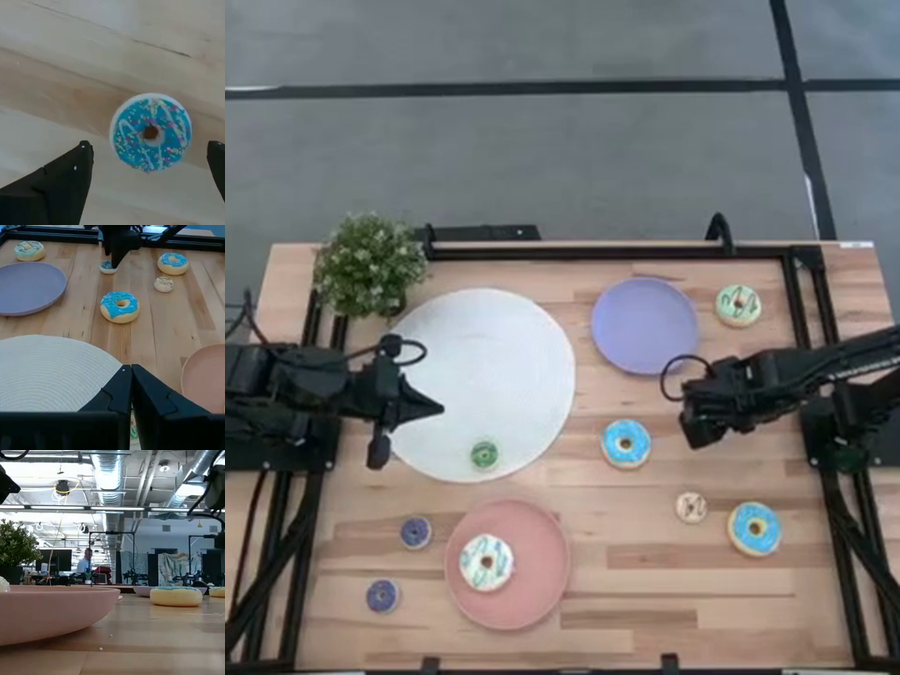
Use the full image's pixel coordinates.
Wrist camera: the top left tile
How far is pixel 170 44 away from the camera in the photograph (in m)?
0.119

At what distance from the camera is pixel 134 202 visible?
0.476ft

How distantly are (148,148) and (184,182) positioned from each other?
0.049 meters

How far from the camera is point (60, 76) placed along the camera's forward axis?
0.130m

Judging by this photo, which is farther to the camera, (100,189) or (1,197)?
(100,189)

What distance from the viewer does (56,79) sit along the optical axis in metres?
0.130

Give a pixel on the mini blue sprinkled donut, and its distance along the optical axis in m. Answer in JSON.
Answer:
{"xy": [151, 132], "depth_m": 0.111}

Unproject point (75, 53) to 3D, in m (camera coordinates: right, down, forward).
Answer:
(-0.022, -0.036, 0.126)

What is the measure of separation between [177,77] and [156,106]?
0.097 ft

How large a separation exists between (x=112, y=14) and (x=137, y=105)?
0.056 meters

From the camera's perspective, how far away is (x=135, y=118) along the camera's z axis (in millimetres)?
110

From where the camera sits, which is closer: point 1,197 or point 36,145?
point 1,197

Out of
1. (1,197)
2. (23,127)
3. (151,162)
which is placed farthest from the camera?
(23,127)

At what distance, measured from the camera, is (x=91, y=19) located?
12.1cm

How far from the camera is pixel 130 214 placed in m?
0.148

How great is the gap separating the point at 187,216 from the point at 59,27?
155mm

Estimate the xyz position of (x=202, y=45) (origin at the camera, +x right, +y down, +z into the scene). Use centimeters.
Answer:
(5.4, -4.0, 11.7)

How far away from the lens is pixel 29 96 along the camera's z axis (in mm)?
135
